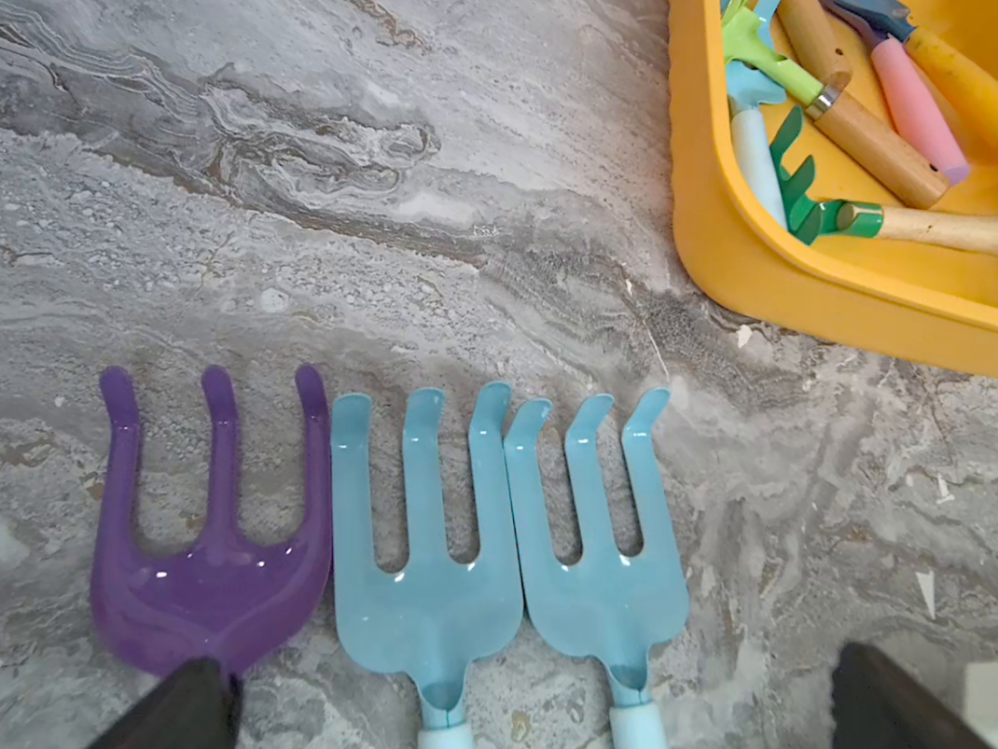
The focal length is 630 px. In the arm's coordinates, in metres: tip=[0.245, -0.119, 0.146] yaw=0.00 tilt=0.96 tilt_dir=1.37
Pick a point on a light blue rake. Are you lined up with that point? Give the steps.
Light blue rake: pixel (603, 604)
Where the gripper would land if lowered vertically: (422, 666)
Offset right in the image ≈ 0.065 m
Offset up in the image ≈ 0.018 m
Image right, in the arm's axes = (cos(yaw), sin(yaw)) = (cos(0.00), sin(0.00)) = (1.000, 0.000)
Image up, in the arm's axes = (-sin(yaw), cos(yaw)) = (0.000, 1.000)
Move = offset right × image right + offset up × image up = 0.065 × (1.000, 0.000) + 0.018 × (0.000, 1.000) = (0.065, 0.018) m
Target = tip + move = (0.245, -0.119) + (0.065, 0.018) = (0.310, -0.101) m
Distance to move = √(0.065² + 0.018²) = 0.067 m
Lined up (within 0.02 m)? 0.067 ≥ 0.02, so no
